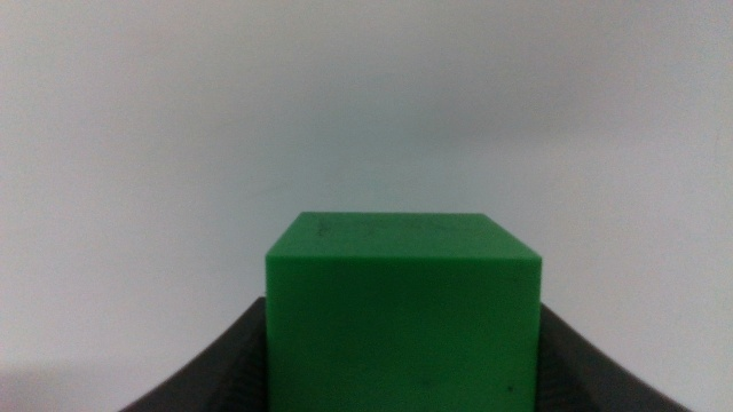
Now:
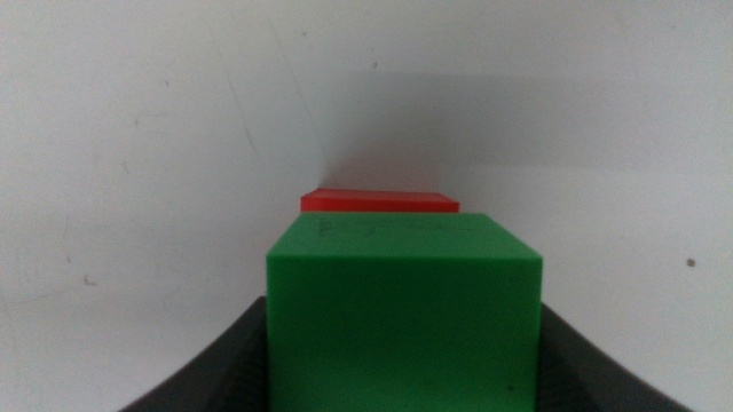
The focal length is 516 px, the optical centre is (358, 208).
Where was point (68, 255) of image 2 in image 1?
out of view
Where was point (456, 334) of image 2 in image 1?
moved
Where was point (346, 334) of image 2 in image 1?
moved
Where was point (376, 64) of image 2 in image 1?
out of view
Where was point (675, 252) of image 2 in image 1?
out of view
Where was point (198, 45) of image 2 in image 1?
out of view
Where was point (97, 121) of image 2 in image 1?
out of view
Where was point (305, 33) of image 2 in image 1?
out of view
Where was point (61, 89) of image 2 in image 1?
out of view
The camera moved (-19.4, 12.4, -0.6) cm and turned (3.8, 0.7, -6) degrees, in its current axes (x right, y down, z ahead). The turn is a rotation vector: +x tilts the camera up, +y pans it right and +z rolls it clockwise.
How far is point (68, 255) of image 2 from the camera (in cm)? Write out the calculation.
In image 1: out of view, so can't triangulate
Depth by eye ≈ 20.5 cm
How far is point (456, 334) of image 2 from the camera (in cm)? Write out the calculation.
In image 1: it moved, so can't triangulate
Depth by eye ≈ 9.8 cm
